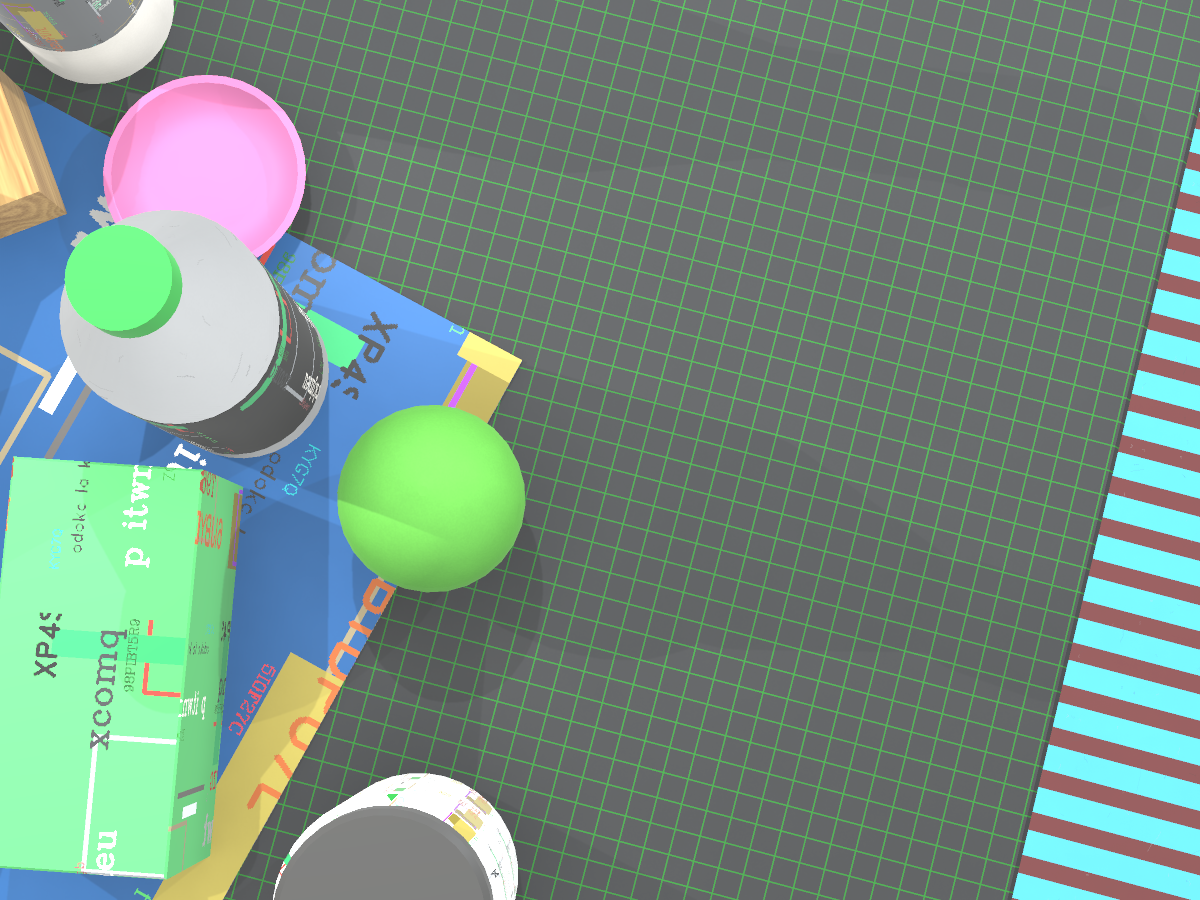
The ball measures 0.065 m across.
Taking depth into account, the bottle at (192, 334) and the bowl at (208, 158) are 0.180 m apart.
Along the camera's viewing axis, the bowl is 0.714 m out.
